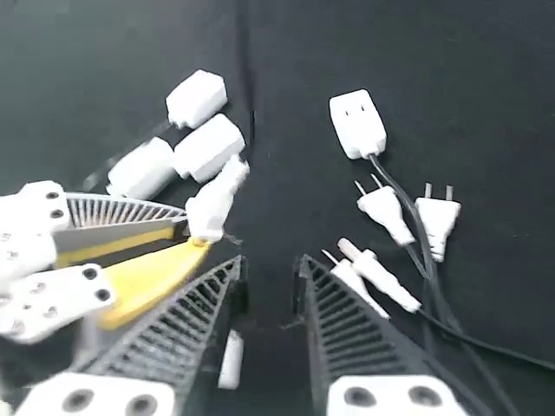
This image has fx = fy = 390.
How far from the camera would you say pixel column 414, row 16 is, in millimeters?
approx. 335 mm

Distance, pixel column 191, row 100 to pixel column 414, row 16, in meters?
approx. 0.201 m

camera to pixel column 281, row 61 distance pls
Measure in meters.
approx. 0.348 m

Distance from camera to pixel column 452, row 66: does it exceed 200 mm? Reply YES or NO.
YES

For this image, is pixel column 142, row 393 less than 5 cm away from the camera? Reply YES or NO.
NO

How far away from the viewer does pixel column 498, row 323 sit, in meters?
approx. 0.204 m

